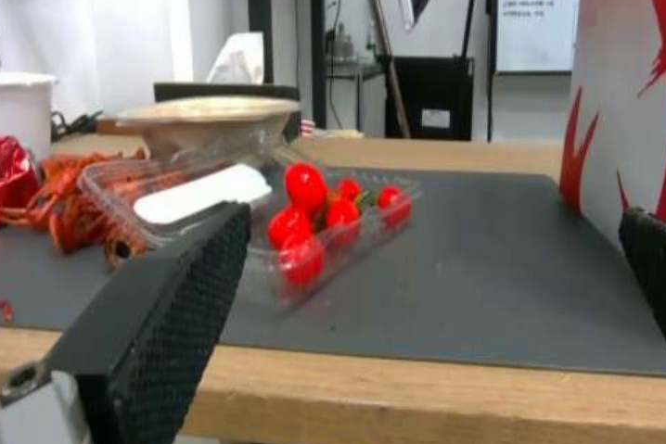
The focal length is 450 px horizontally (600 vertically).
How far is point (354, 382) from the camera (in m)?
0.227
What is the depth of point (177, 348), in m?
0.084
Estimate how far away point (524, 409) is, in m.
0.210
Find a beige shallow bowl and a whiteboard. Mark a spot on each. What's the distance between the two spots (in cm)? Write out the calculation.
Beige shallow bowl: pixel (175, 125), depth: about 48.6 cm
Whiteboard: pixel (538, 19), depth: about 246.8 cm
Gap in the image plane: about 122.5 cm
Depth gap = 246.8 - 48.6 = 198.2 cm
Distance = sqrt(gap in the image plane^2 + depth gap^2) = sqrt(122.5^2 + 198.2^2) = 233.0 cm
